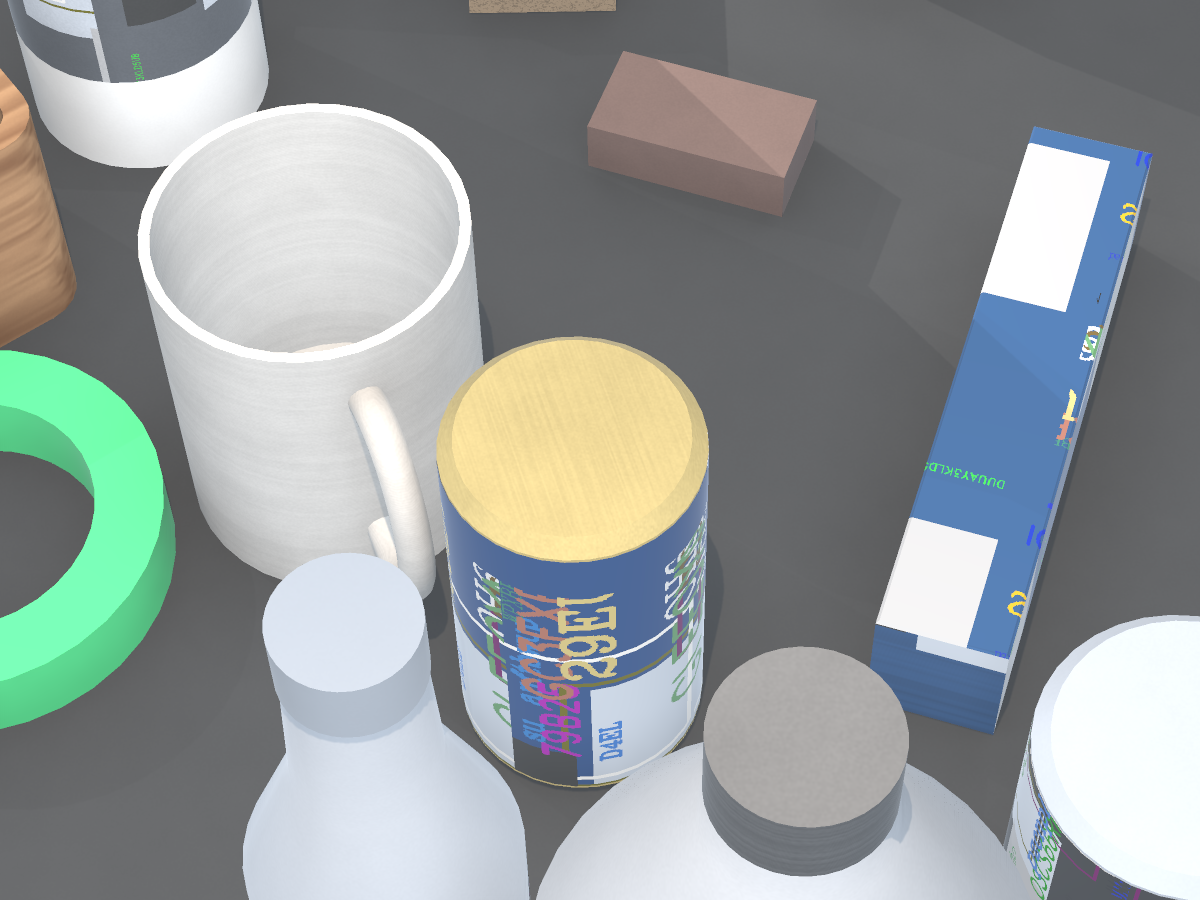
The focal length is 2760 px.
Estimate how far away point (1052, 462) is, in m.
0.755
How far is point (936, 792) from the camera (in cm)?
46.0
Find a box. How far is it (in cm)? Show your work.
Position in the image: (1009, 431)
Opposite edges: (944, 408), (1074, 445)
Size in pixels = √((1074 − 944)² + (445 − 408)²) = 135 px
True size ≈ 3.7 cm
Distance = focal length × true size / size in pixels = 2760 × 3.7 / 135 = 75.6 cm
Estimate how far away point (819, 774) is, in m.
0.400
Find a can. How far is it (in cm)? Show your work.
Position in the image: (576, 556)
Opposite edges: (448, 562), (705, 562)
Size in pixels = 705 − 448 = 257 px
True size ≈ 6.4 cm
Distance = focal length × true size / size in pixels = 2760 × 6.4 / 257 = 68.7 cm
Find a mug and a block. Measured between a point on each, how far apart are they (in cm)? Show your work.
Mug: pixel (305, 277), depth ≈ 80.2 cm
Block: pixel (701, 133), depth ≈ 85.6 cm
Offset across the image ≈ 12.6 cm
Depth offset = 85.6 − 80.2 = 5.4 cm
Total distance = √(offset across the image² + depth offset²) = √(12.6² + 5.4²) = 13.7 cm
